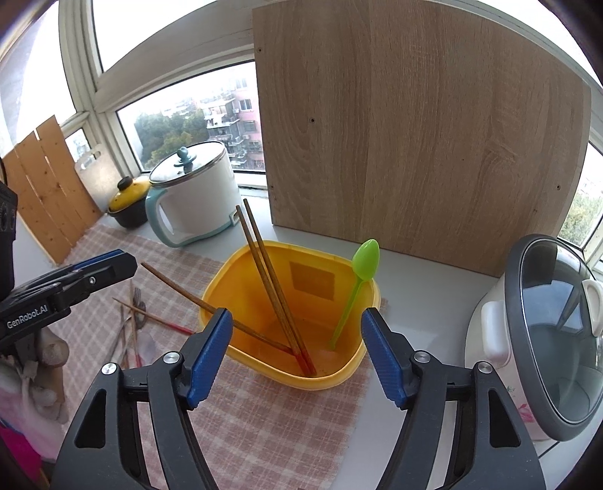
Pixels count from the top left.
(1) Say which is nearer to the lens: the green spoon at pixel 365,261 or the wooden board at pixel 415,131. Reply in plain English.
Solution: The green spoon, by the look of it.
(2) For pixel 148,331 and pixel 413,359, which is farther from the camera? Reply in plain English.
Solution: Looks like pixel 148,331.
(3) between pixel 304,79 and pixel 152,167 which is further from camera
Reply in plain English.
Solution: Farther: pixel 152,167
